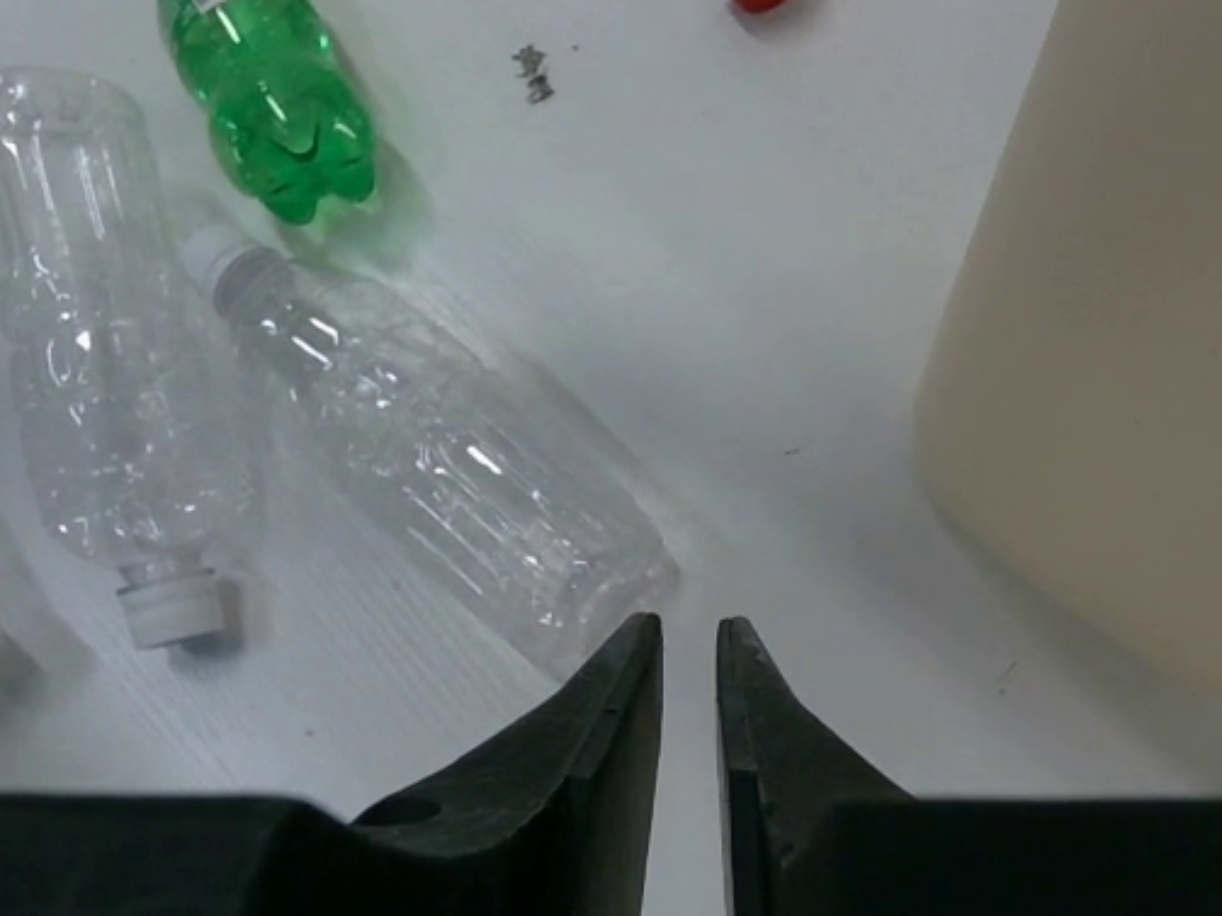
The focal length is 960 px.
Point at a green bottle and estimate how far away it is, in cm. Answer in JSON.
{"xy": [251, 47], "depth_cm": 36.1}
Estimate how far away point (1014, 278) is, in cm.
21.5
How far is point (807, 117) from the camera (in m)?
0.41
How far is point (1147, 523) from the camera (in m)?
0.24
